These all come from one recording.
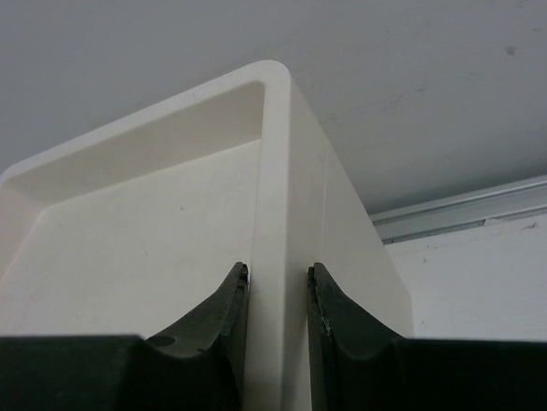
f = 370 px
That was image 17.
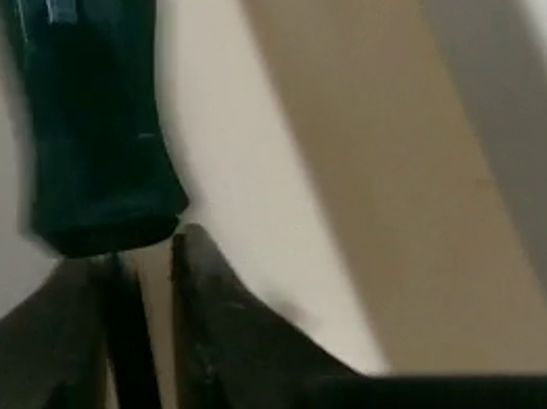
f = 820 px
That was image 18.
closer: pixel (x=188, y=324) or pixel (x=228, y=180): Pixel (x=188, y=324).
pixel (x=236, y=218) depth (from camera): 24 cm.
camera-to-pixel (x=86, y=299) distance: 11 cm.
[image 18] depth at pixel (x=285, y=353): 9 cm.
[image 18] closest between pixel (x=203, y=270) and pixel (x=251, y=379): Pixel (x=251, y=379).
